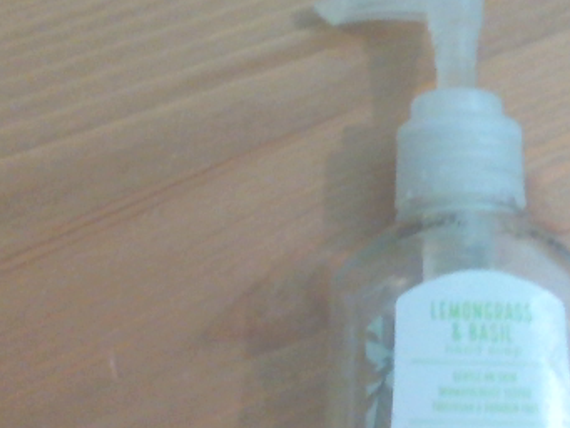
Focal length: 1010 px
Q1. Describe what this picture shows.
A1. A clear pump bottle with a white label reading "Lemongrass & Basil" is on a light brown wood-grain surface.

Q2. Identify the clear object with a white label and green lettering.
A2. It is a pump bottle of lemongrass and basil hand soap.

Q3. Is the sanitizer at (x=472, y=408) nearer to the camera than pixel (x=311, y=219), or the other way round?
A3. sanitizer at (x=472, y=408)

Q4. how far away is the sanitizer at (x=472, y=408) from pixel (x=483, y=194)
(Unit: centimetres) Round it. Leave out the unit.
A4. 5

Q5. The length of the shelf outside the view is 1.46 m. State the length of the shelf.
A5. The shelf is 1.46 m long.

